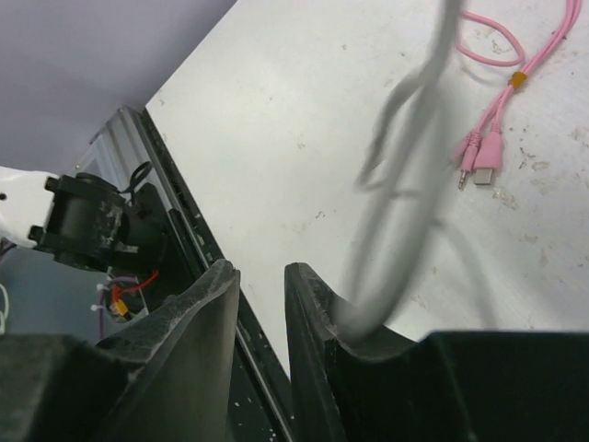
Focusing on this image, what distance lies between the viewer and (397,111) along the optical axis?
1.219ft

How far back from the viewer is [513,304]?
28.1 centimetres

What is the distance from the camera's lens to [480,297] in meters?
0.29

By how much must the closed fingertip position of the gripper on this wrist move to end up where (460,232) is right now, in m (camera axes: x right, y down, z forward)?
(0.140, -0.009, 0.165)

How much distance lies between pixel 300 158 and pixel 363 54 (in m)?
0.13

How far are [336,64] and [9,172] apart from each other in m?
0.33

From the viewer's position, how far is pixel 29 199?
33.1 centimetres

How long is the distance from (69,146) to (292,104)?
41.1cm

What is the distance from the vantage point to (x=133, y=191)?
52.8 centimetres

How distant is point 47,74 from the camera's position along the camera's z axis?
539 millimetres

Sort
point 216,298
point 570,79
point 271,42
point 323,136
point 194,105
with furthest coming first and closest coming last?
point 194,105, point 271,42, point 323,136, point 570,79, point 216,298

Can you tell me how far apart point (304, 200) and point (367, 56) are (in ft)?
0.54

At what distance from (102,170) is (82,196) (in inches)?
10.75

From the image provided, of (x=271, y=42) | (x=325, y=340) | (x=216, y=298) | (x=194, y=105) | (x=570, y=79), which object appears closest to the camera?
(x=325, y=340)

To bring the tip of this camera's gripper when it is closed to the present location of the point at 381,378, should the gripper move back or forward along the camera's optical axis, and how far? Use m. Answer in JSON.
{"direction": "back", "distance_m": 0.104}

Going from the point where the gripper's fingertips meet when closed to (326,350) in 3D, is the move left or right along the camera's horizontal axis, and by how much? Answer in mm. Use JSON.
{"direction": "right", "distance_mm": 19}

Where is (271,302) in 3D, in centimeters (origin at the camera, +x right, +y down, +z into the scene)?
(-2.2, 7.7, 37.8)

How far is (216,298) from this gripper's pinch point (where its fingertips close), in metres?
0.05

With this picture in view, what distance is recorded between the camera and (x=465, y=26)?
36.8cm

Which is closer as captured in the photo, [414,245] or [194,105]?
[414,245]

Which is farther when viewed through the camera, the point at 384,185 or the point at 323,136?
the point at 323,136

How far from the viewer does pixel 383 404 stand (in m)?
0.05

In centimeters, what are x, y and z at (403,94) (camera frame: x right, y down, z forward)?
(9.9, -11.6, 37.1)

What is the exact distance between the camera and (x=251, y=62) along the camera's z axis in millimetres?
506

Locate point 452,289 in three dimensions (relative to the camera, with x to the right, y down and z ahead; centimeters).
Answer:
(11.7, 5.1, 30.4)

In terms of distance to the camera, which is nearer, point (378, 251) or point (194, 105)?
point (378, 251)
